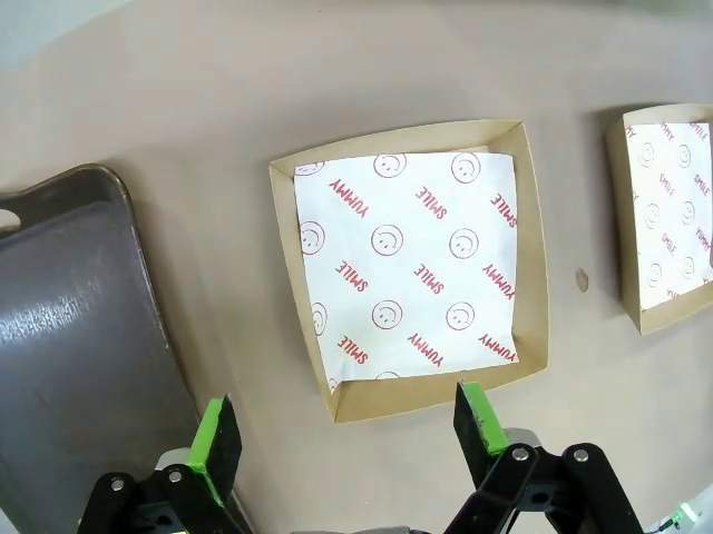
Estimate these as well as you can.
**Question:** The point at (x=357, y=162) from the point at (x=250, y=129), distance, in cm? Leave out the unit.
**Answer:** 6.2

**Question:** Now find how far the point at (x=257, y=166) is from the point at (x=192, y=467). Answer in cm. Leave out the unit.
**Answer:** 16.3

**Question:** Determine whether the point at (x=515, y=197) is located at a distance greater than 13 cm from the camera. Return a boolean.
**Answer:** True

